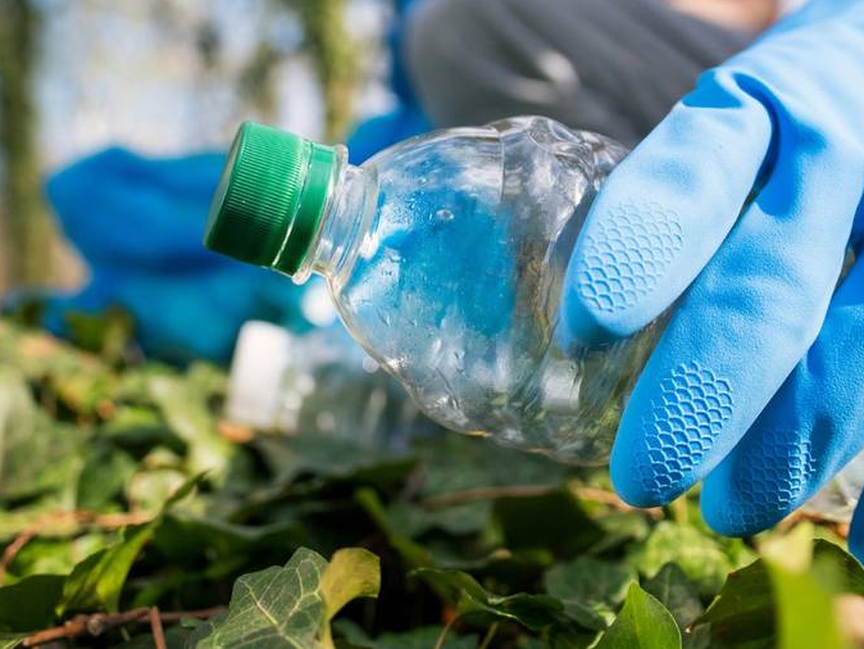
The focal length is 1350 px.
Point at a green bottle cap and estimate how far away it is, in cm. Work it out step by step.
Pixel: (271, 198)
Edge pixels: (246, 261), (294, 135)
Size in the image = √((294 - 246)² + (261 - 135)²) = 135 px
Real size ≈ 2.5 cm
Distance from the camera = focal length × real size / size in the image = 1350 × 2.5 / 135 = 25.0 cm
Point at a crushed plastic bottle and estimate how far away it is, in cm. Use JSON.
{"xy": [530, 387], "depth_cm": 28.6}
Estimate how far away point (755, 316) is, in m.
0.250
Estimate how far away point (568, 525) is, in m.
0.282
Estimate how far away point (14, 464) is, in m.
0.337
